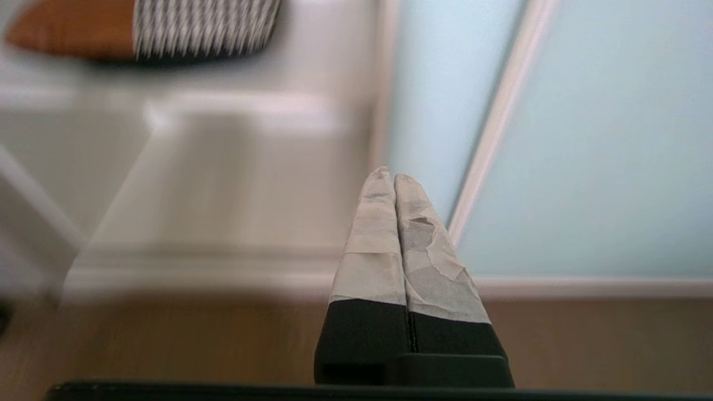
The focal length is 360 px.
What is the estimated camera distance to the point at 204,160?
1078 mm

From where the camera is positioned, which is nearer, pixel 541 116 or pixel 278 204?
pixel 541 116

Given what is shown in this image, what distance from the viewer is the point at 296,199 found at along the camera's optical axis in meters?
1.007

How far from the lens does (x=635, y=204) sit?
0.698m

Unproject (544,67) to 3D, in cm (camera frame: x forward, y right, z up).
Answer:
(47.1, 24.8, 17.6)

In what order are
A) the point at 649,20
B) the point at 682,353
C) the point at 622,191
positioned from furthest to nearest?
the point at 682,353 → the point at 622,191 → the point at 649,20

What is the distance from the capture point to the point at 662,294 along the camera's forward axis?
100.0 centimetres

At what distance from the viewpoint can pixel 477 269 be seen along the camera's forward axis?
86.8 centimetres

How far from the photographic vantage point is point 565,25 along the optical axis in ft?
1.409

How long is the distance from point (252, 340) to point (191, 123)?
0.722 metres

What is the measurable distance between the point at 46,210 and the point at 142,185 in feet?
0.825

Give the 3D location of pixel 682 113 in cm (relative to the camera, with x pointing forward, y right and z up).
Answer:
(54.2, 49.8, 13.3)

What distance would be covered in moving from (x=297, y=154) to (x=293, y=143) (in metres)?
0.050

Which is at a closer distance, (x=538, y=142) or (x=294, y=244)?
(x=538, y=142)

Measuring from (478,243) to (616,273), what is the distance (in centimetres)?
44.7

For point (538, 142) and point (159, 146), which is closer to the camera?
point (538, 142)

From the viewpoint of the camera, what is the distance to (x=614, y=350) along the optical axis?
90.8 cm

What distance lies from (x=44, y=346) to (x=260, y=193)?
0.591 metres

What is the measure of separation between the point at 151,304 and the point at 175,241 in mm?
160

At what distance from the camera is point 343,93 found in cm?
59.4

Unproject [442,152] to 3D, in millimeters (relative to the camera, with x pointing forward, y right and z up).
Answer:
(617, 147, 83)

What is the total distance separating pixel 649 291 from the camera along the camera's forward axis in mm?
990

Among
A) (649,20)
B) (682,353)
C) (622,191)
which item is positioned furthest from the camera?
(682,353)
